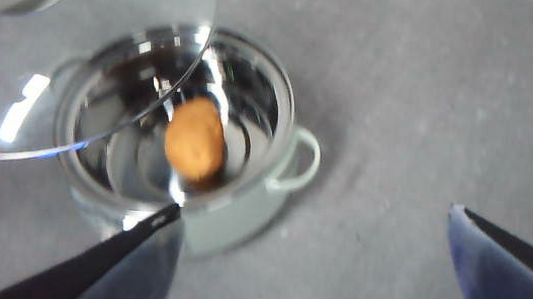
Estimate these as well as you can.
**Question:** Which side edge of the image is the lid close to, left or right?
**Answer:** left

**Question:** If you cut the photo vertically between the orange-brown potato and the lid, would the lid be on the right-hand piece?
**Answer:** no

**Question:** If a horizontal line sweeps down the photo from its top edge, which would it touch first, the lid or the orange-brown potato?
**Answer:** the lid

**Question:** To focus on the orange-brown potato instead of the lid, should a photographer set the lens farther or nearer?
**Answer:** nearer

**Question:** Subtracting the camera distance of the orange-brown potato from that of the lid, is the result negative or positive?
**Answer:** positive

